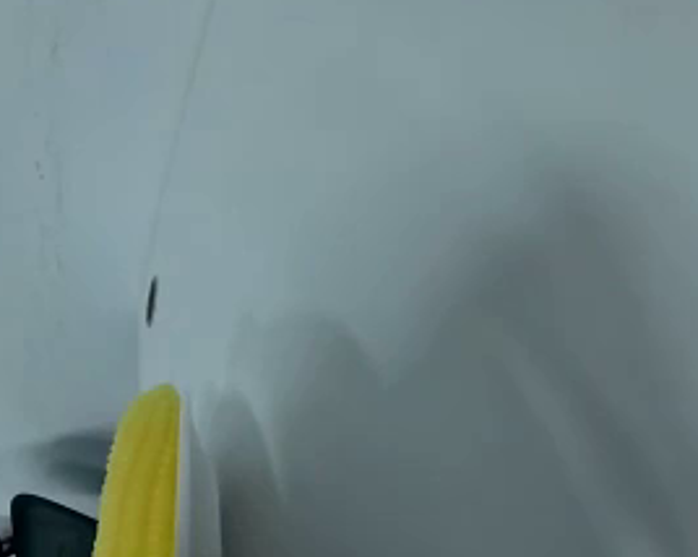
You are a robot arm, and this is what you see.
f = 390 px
Point 45,493 appears at a camera distance of 30.5in.
In this image, point 134,287 is behind point 74,29 by roughly 8.2in.
The depth of point 79,506 is 33.7in.
